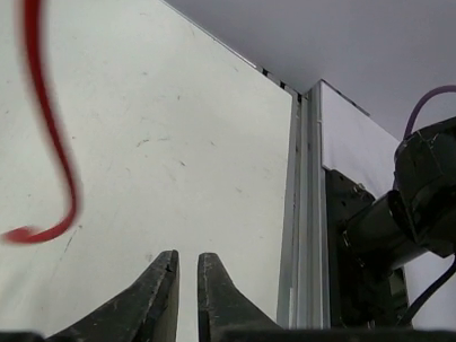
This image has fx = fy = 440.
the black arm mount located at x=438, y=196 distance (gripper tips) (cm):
25.7
